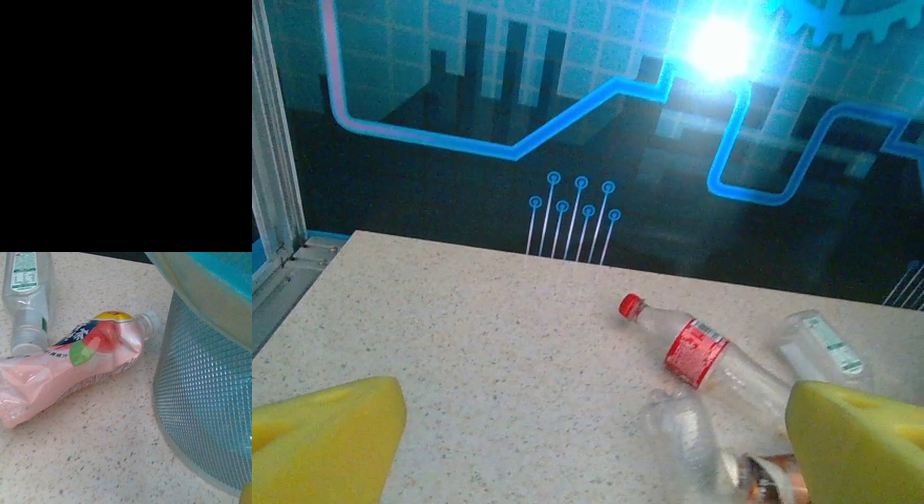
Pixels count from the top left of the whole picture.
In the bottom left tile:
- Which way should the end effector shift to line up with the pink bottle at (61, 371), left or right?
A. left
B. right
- A
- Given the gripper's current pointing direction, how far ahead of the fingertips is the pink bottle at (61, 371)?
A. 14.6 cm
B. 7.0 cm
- A
